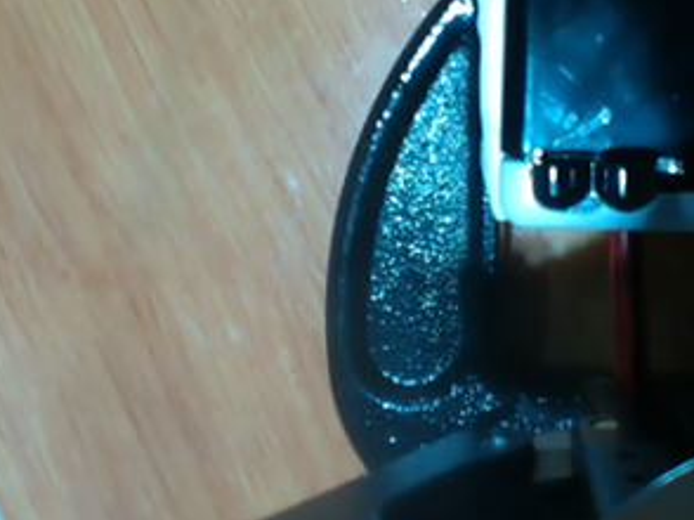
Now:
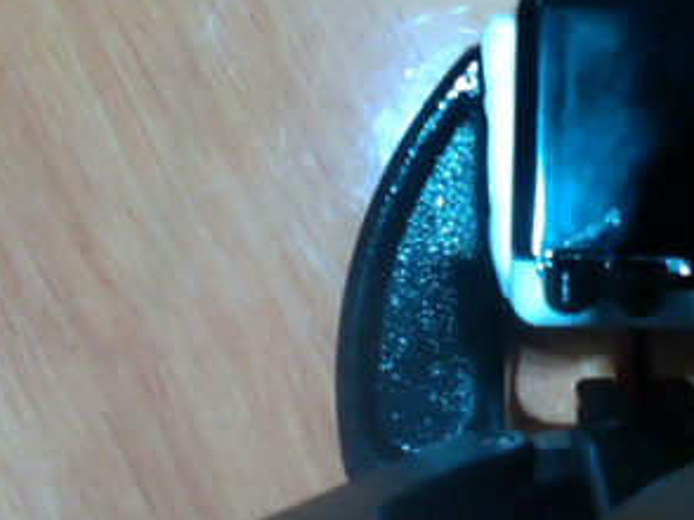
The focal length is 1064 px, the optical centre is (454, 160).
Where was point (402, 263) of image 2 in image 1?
[394, 192]
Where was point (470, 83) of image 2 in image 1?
[464, 6]
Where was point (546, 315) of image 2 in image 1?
[535, 214]
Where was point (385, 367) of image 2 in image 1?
[376, 298]
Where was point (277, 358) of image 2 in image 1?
[268, 285]
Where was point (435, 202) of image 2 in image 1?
[428, 129]
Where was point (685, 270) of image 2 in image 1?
[675, 169]
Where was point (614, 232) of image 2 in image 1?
[604, 132]
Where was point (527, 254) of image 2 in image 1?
[516, 153]
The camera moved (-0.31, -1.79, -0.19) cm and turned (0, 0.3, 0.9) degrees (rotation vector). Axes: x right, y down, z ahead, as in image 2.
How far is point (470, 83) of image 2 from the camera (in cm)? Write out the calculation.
Same point in image 1: (464, 6)
Lens distortion: small
Without the rotation = (464, 6) rotated by (0, -0.3, -0.9) degrees = (456, 6)
Parallax in y = 6 − 83 = -77 px
Pixels from centre = 6 − 160 = -154 px
Depth = (focal length × move down − pixels from centre × move ahead) / parallax = (1064 × (-1.79) − (-154) × (-0.19)) / (-77) = (-1904.56 − 29.26) / (-77) = -1933.82 / (-77) = 25.1 cm
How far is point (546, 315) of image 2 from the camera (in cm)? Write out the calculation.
Same point in image 1: (535, 214)
Lens distortion: small
Without the rotation = (535, 214) rotated by (0, -0.3, -0.9) degrees = (530, 213)
Parallax in y = 213 − 315 = -102 px
Pixels from centre = 213 − 160 = 53 px
Depth = (focal length × move down − pixels from centre × move ahead) / parallax = (1064 × (-1.79) − 53 × (-0.19)) / (-102) = (-1904.56 − (-10.07)) / (-102) = -1894.49 / (-102) = 18.6 cm
